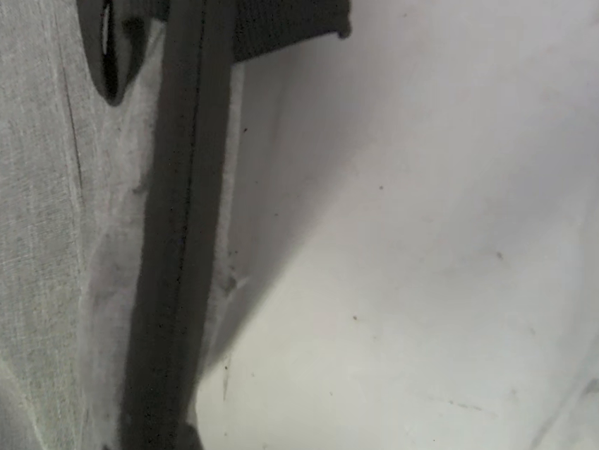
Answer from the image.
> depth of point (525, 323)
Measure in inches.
5.8
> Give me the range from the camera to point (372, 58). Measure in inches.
5.9
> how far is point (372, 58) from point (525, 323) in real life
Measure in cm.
7.6
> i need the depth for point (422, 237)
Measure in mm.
153
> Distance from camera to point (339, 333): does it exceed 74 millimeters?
Yes
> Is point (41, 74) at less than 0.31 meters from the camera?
Yes
